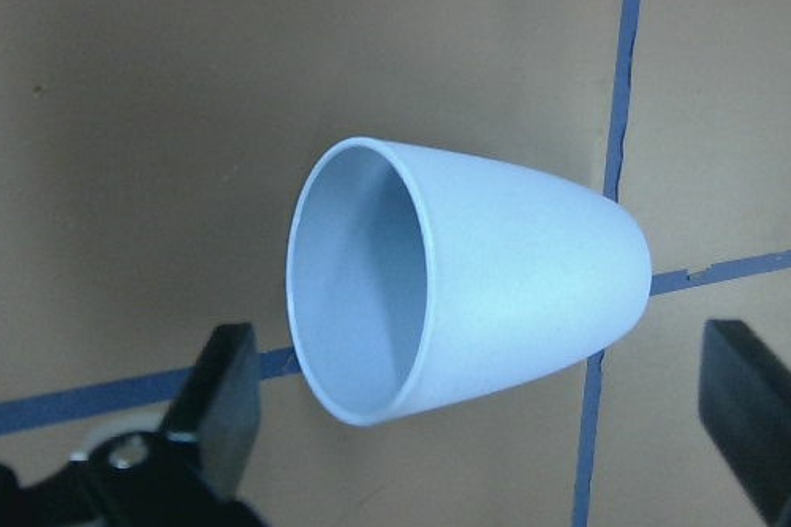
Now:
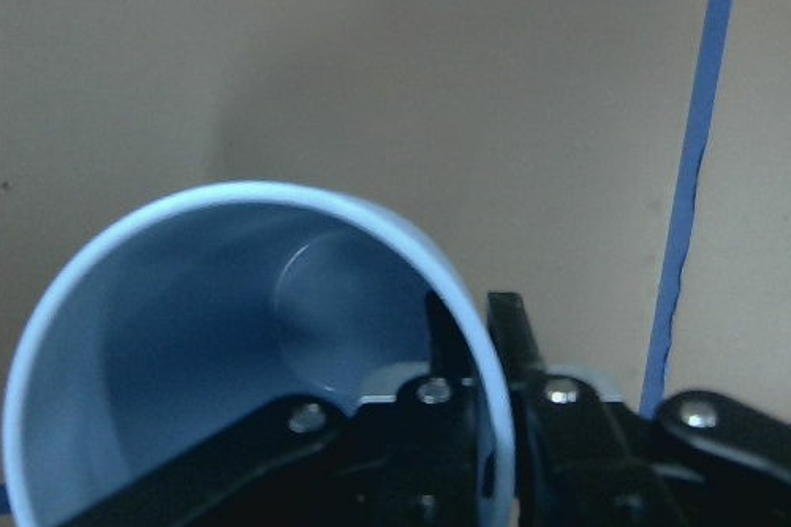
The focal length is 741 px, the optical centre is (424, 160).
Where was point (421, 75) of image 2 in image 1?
out of view
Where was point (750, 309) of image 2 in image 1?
[675, 171]
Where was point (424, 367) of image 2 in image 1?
on the gripper
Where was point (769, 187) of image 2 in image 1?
[685, 65]
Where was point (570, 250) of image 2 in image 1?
[537, 127]
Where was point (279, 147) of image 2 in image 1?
[292, 42]
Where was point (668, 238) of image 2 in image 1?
[612, 112]
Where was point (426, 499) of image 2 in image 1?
on the gripper
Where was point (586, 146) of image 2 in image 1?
[545, 33]
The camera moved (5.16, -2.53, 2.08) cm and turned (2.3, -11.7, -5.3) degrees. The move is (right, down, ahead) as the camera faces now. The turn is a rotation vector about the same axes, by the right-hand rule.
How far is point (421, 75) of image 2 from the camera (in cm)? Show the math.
Same point in image 1: out of view, so can't triangulate
Estimated depth: about 22.3 cm
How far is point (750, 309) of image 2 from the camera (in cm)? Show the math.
Same point in image 1: (675, 171)
Lens distortion: small
With the camera's turn undone = (675, 171) rotated by (-2.3, 11.7, 5.3) degrees = (856, 236)
Parallax in x = 856 - 750 = 106 px
Pixels from centre = 856 - 424 = 432 px
Depth = (focal length * move right - pixels from centre * move ahead) / parallax = (741 * 5.16 - 432 * 2.08) / 106 = (3823.56 - 898.56) / 106 = 2925 / 106 = 27.6 cm
